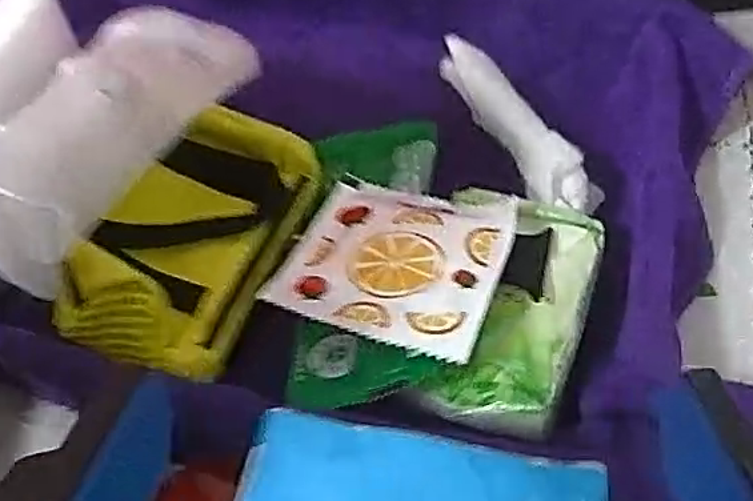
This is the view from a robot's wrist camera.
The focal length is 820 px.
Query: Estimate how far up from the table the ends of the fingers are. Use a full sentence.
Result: The fingertips are 125 millimeters off the table.
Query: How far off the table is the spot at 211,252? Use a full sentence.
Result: The spot at 211,252 is 24 millimeters above the table.
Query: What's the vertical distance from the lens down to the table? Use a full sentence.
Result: The camera is 247 millimeters above the table.
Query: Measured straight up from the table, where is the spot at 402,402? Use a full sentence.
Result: Relative to the table, the height of the spot at 402,402 is 24 millimeters.
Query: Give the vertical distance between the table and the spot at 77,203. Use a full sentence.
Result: Measured up from the table, the spot at 77,203 is at 52 millimeters.
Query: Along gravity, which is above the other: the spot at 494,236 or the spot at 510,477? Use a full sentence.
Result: Of the spot at 494,236 and the spot at 510,477, the spot at 510,477 is higher.
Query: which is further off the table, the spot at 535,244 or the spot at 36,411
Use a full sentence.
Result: The one that's higher is the spot at 535,244.
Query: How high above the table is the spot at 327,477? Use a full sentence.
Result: The spot at 327,477 is 58 millimeters above the table.
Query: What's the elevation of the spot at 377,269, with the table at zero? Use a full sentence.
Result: Relative to the table, the height of the spot at 377,269 is 40 millimeters.
